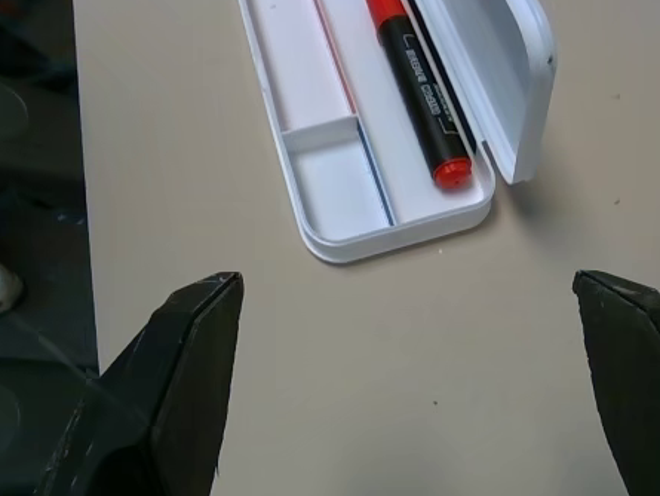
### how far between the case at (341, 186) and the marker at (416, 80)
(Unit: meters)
Approximately 0.06 m.

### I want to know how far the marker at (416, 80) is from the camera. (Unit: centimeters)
Depth: 27 cm.

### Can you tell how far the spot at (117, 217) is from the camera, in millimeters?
Somewhere near 268 mm.

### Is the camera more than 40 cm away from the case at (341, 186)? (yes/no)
no

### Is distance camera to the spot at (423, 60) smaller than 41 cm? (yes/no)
yes

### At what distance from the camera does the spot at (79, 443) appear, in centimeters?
Close to 8 cm.

